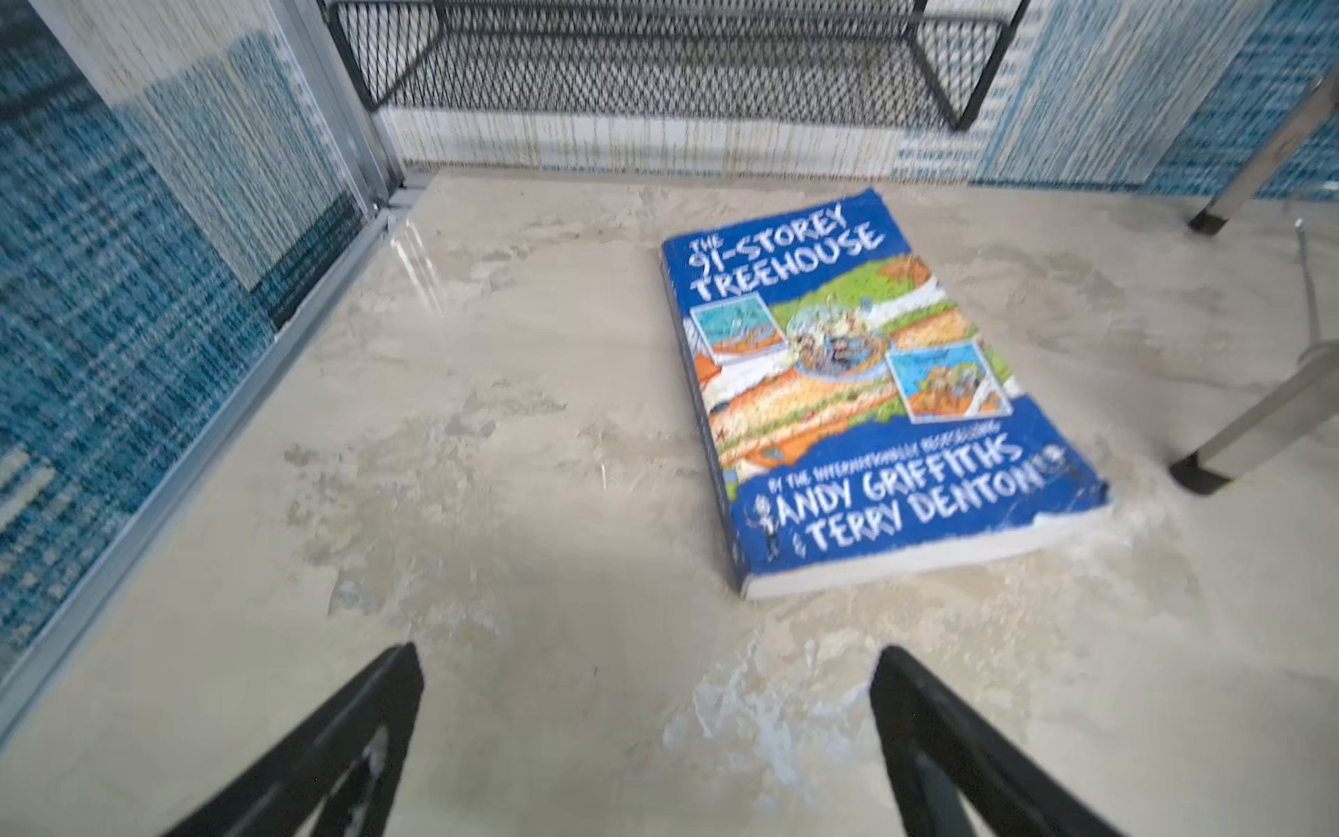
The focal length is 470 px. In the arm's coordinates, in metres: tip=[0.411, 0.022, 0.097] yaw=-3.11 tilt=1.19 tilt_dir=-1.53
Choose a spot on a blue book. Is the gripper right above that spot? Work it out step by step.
Blue book: pixel (855, 391)
Where the gripper would land: (644, 742)
Gap right in the picture ≈ 0.094 m
Gap up in the picture ≈ 0.114 m
Picture right, in the arm's axes = (cos(yaw), sin(yaw)) = (cos(-3.11), sin(-3.11)) = (-1.000, -0.032)
Picture up, in the arm's axes = (-sin(yaw), cos(yaw)) = (0.032, -1.000)
Move = gap right × picture right + gap up × picture up = 0.094 × (-1.000, -0.032) + 0.114 × (0.032, -1.000) = (-0.090, -0.117) m
Target = tip + move = (0.411, 0.022) + (-0.090, -0.117) = (0.321, -0.095) m
Length of the move = √((-0.090)² + (-0.117)²) = 0.148 m
Lined up (within 0.02 m)? 0.148 ≥ 0.02, so no
